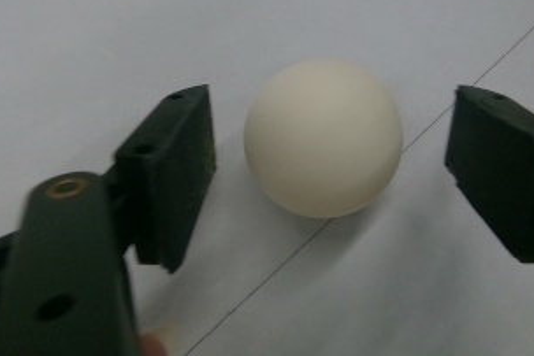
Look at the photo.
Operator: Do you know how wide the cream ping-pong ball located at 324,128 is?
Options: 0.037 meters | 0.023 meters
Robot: 0.037 meters
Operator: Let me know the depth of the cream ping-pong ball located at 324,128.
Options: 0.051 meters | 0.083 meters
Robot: 0.083 meters
